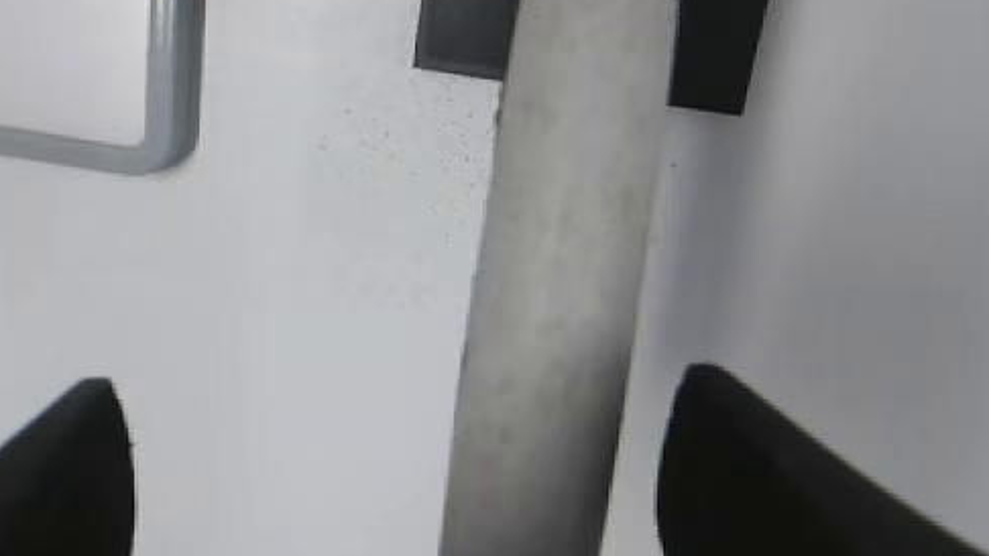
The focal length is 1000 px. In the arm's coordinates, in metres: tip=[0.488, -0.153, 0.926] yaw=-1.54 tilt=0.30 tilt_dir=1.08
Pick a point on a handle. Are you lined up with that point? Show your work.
Handle: at (558, 304)
Where the gripper would land: (532, 197)
Gap right in the picture ≈ 0.019 m
Gap up in the picture ≈ 0.022 m (as if seen from straight overhead; perspective puts the point's pixel below the landing spot)
Picture right, in the arm's axes = (cos(yaw), sin(yaw)) = (cos(-1.54), sin(-1.54)) = (0.031, -1.000)
Picture up, in the arm's axes = (-sin(yaw), cos(yaw)) = (1.000, 0.031)
Move = gap right × picture right + gap up × picture up = 0.019 × (0.031, -1.000) + 0.022 × (1.000, 0.031) = (0.023, -0.018) m
New position = tip + move = (0.488, -0.153) + (0.023, -0.018) = (0.511, -0.171) m
Distance to move = √(0.023² + (-0.018)²) = 0.029 m
Lined up (within 0.02 m)? 0.029 ≥ 0.02, so no
